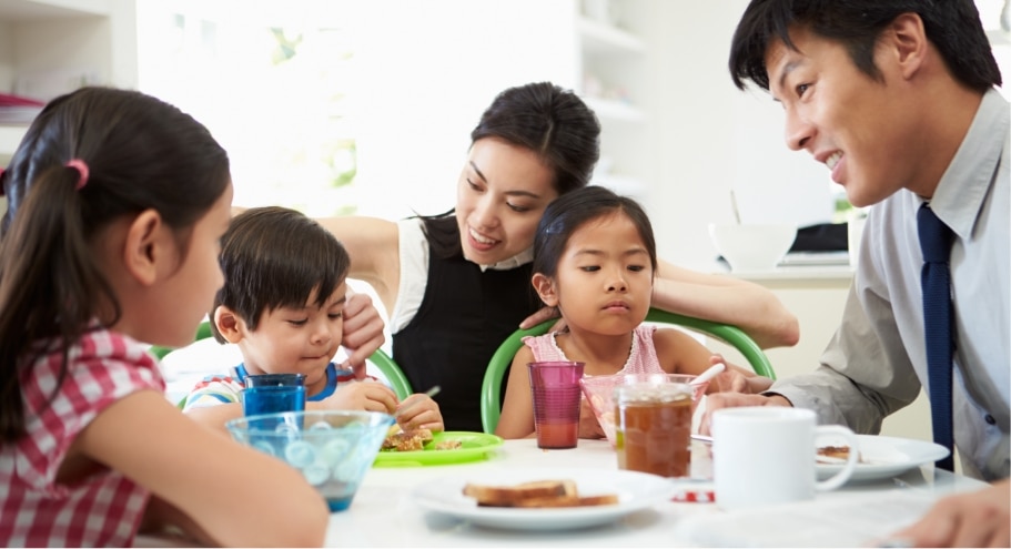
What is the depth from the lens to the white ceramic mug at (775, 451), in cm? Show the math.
Opposite edges: (713, 455), (858, 455)
Physical size across the line of sight ~ 13.3 cm
Apparent size = 858 - 713 = 145 px
Focal length ~ 1050 px
Depth = focal length * physical size / apparent size = 1050 * 13.3 / 145 = 96.3 cm
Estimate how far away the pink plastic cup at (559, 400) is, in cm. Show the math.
Opposite edges: (555, 361), (555, 449)
Physical size across the line of sight ~ 11.8 cm
Apparent size = 449 - 361 = 88 px
Depth = focal length * physical size / apparent size = 1050 * 11.8 / 88 = 140.8 cm
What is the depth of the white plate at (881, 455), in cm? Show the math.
Opposite edges: (816, 456), (945, 456)
Physical size across the line of sight ~ 14.6 cm
Apparent size = 945 - 816 = 129 px
Depth = focal length * physical size / apparent size = 1050 * 14.6 / 129 = 118.8 cm
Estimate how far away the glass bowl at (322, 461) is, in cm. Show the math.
Opposite edges: (227, 424), (394, 423)
Physical size across the line of sight ~ 16.2 cm
Apparent size = sqrt((394 - 227)**2 + (424 - 423)**2) = 167 px
Depth = focal length * physical size / apparent size = 1050 * 16.2 / 167 = 101.9 cm
